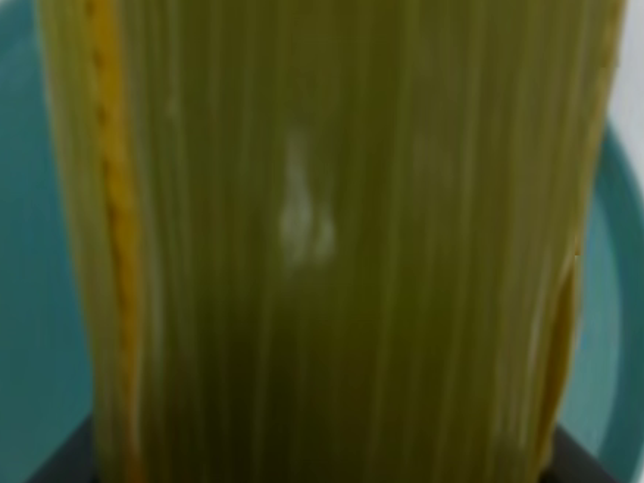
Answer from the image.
[request] Tell me the distance from the camera to point x=21, y=132. Roughly is fine. Reply in plain English.
[reply] The range from the camera to point x=21, y=132 is 26 centimetres.
[request] Quick check: how far is point x=631, y=477 from point x=625, y=226? Roughly is fine. Reply in plain English.
[reply] Straight-line distance, point x=631, y=477 to point x=625, y=226: 7 centimetres.
[request] Looking at this photo, what's the depth of point x=49, y=169? Roughly is fine. Reply in plain English.
[reply] Relative to the camera, point x=49, y=169 sits at a depth of 26 centimetres.
[request] Taking 61 centimetres as the threshold, is point x=631, y=477 beyond it from the camera?
[reply] Nope
[request] Point x=605, y=173 — depth? Roughly is fine. Reply in plain English.
[reply] From the lens, point x=605, y=173 is about 27 centimetres away.
[request] Find the depth of point x=618, y=106. Roughly is fine. Reply in plain English.
[reply] The distance from the camera to point x=618, y=106 is 28 centimetres.
